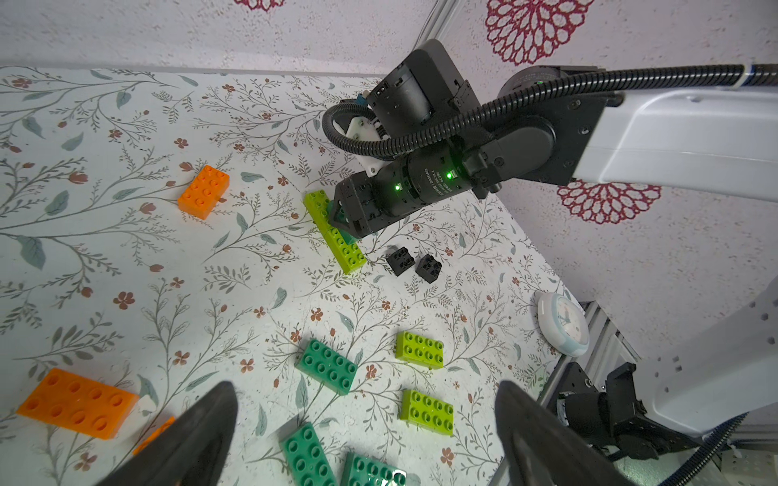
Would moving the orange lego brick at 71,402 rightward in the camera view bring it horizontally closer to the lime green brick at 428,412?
yes
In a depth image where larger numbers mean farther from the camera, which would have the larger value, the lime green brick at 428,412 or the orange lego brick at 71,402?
the lime green brick
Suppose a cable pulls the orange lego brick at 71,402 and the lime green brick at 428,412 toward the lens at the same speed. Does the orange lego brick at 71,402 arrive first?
yes
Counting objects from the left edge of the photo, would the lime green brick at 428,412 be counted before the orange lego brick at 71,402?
no
